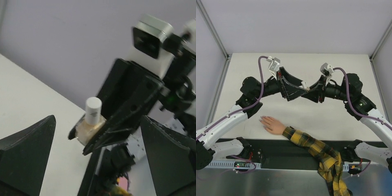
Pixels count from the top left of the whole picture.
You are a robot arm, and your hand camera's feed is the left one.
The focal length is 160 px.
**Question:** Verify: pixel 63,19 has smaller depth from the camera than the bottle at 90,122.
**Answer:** No

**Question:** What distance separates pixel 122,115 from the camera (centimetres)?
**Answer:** 19.4 cm

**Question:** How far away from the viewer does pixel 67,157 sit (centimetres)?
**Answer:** 55.9 cm

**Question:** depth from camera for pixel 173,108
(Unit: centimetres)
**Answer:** 29.9 cm

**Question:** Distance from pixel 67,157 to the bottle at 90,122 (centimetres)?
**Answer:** 43.6 cm

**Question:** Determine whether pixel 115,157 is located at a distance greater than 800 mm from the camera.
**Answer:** No

